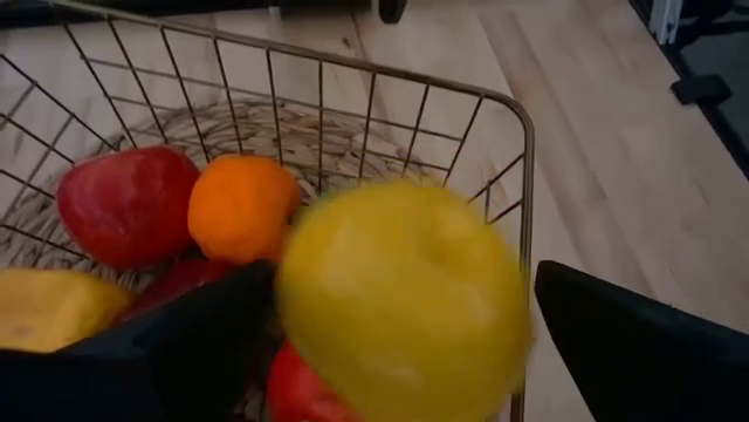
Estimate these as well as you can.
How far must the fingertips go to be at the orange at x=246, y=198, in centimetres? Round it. around 14 centimeters
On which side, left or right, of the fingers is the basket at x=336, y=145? left
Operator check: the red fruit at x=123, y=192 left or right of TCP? left
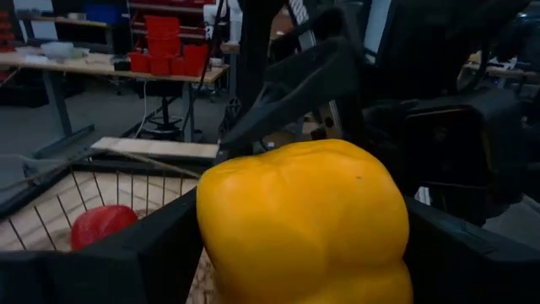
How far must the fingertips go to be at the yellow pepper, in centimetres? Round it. around 4 centimeters
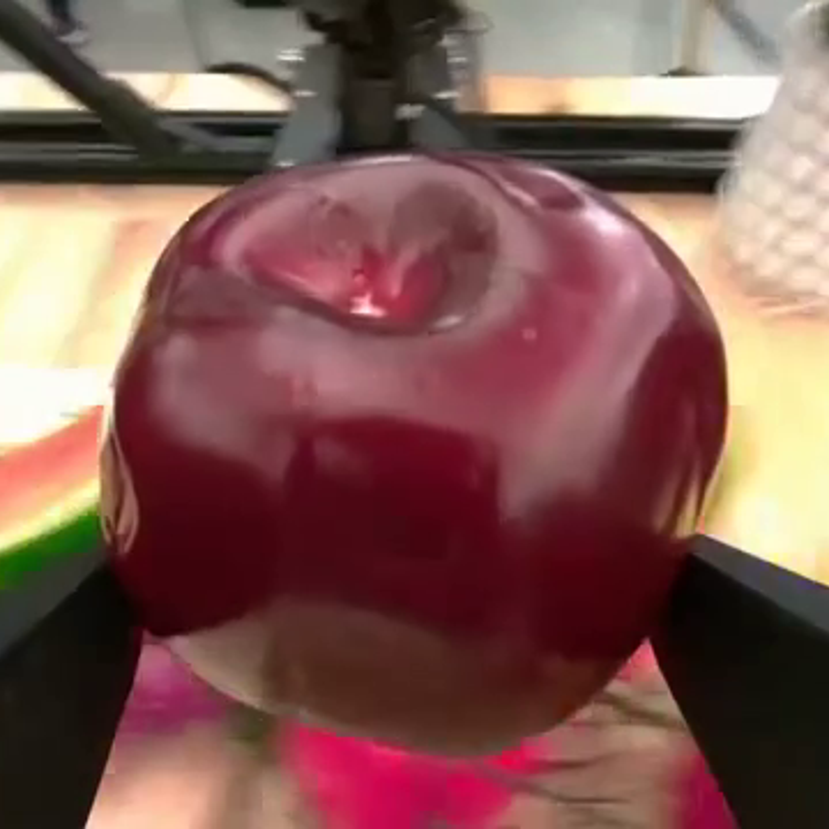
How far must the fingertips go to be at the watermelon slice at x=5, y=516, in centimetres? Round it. around 21 centimeters
